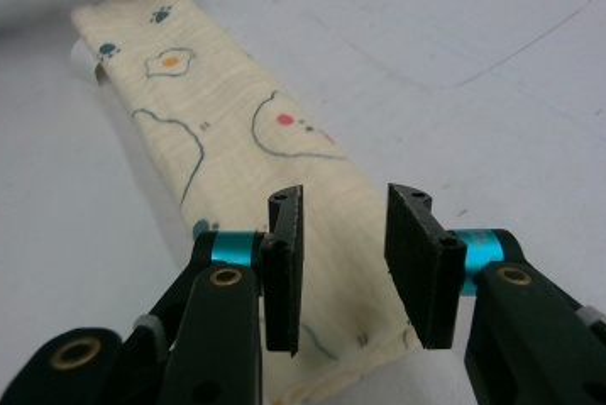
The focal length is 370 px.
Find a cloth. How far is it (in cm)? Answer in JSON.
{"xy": [239, 146], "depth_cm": 17.3}
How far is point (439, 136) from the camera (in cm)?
18.1
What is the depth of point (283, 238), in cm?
7.4
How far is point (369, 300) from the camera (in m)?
0.10
